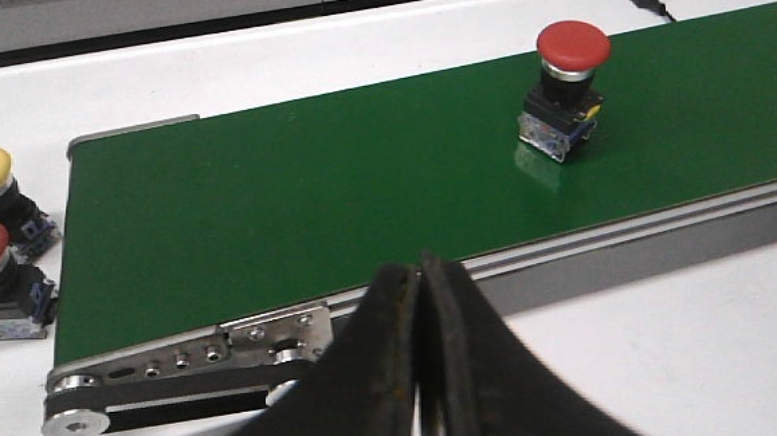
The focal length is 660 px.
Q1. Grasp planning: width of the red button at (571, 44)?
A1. About 3.7 centimeters.

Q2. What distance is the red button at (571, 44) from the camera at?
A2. About 34.4 centimeters.

